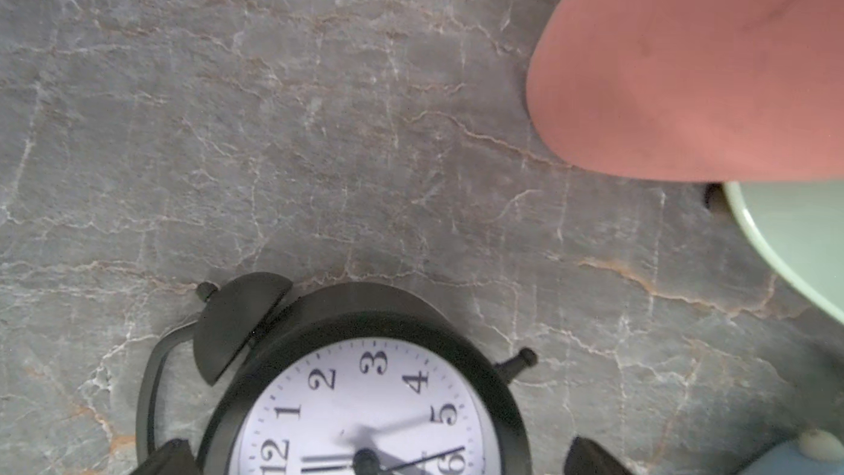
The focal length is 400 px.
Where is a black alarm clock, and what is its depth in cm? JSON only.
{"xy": [364, 457], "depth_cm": 10.7}
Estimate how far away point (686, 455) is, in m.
0.15
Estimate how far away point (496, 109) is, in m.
0.15
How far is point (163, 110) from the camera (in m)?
0.13
